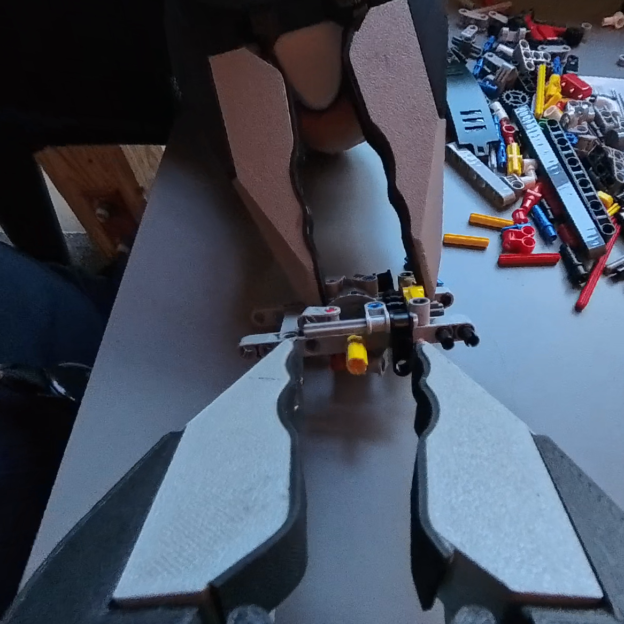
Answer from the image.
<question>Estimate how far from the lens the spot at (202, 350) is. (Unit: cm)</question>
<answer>20.0 centimeters</answer>
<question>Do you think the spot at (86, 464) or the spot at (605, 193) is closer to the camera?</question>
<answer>the spot at (86, 464)</answer>
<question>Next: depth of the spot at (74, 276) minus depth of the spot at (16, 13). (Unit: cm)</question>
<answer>7.0 centimeters</answer>
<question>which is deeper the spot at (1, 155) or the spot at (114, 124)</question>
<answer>the spot at (1, 155)</answer>
